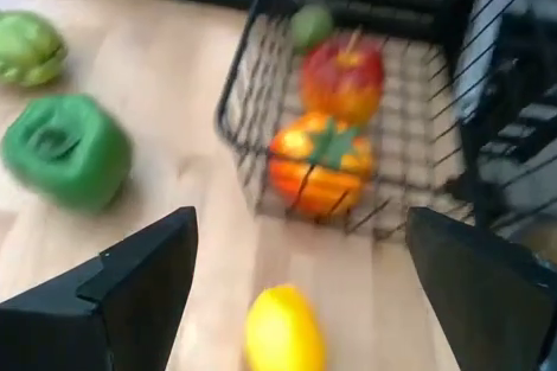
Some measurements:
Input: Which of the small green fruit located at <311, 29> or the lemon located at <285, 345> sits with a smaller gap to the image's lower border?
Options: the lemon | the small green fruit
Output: the lemon
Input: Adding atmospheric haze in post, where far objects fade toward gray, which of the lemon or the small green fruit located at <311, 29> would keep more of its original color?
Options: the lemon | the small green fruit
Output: the lemon
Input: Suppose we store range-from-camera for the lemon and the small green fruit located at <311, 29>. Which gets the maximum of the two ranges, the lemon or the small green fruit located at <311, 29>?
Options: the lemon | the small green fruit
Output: the small green fruit
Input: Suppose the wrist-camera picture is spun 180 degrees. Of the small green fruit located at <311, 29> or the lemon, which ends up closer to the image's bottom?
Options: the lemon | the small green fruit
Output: the small green fruit
